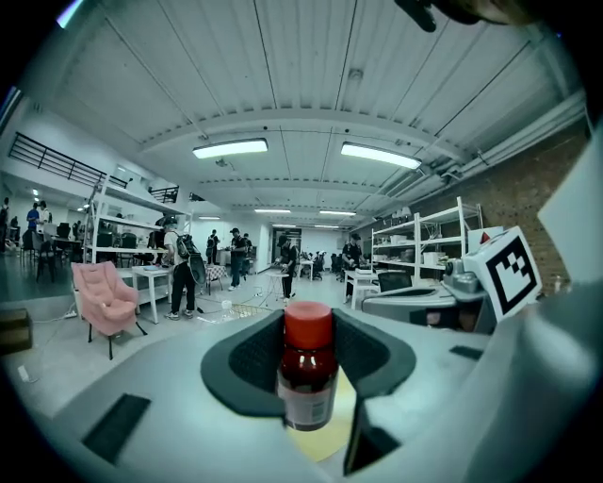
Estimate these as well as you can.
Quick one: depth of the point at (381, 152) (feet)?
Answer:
5.3 ft
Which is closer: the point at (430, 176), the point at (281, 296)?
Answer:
the point at (430, 176)
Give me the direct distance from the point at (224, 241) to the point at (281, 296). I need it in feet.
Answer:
10.7 ft
